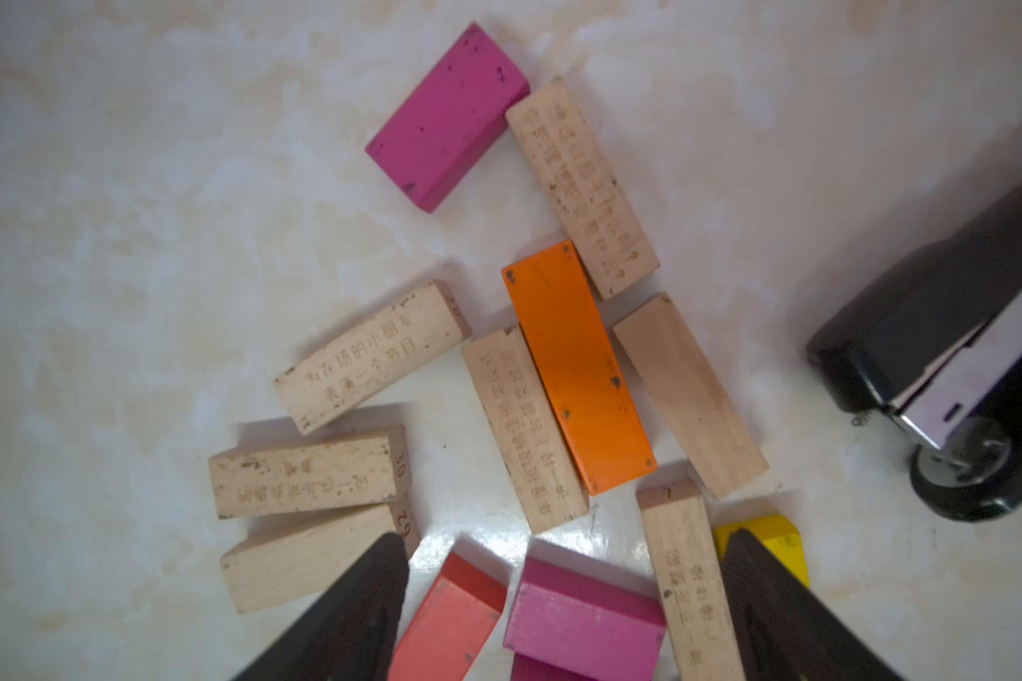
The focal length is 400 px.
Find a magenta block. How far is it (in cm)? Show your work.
Location: (447, 124)
Edge pixels: (396, 183), (506, 55)
Apparent size = √((506 − 396)² + (183 − 55)²) = 169 px
Actual size ≈ 5.9 cm
Distance = focal length × actual size ÷ apparent size = 400 × 5.9 ÷ 169 = 14.0 cm
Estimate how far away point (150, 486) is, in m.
0.176
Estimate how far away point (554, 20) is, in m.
0.157
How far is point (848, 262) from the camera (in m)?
0.158
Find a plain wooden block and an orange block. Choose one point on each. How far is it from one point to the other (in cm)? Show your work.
Plain wooden block: pixel (419, 326), depth ≈ 15.2 cm
Orange block: pixel (545, 280), depth ≈ 15.0 cm
Difference across the image ≈ 5.1 cm
Depth difference = 15.2 − 15.0 = 0.2 cm
Distance = √(difference across the image² + depth difference²) = √(5.1² + 0.2²) = 5.1 cm
